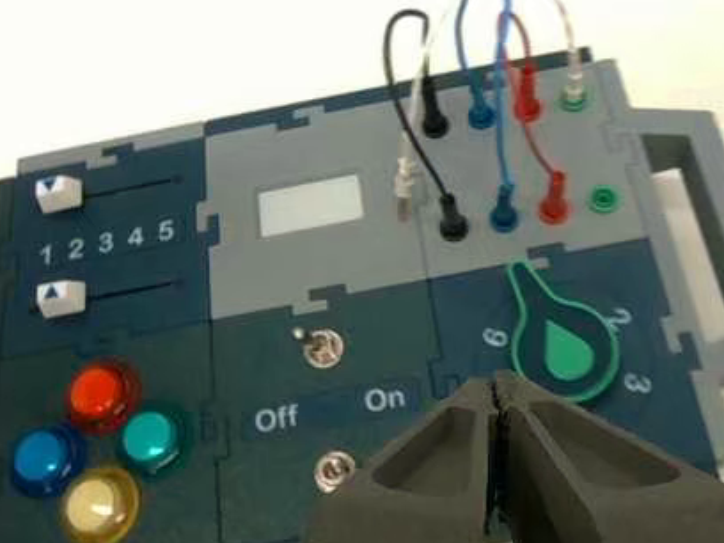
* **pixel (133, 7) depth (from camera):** 0.557 m
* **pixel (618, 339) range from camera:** 0.310 m
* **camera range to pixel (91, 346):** 0.364 m
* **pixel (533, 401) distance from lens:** 0.117 m
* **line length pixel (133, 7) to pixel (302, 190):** 0.271 m
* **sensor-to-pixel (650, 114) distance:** 0.349 m
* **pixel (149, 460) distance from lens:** 0.326 m
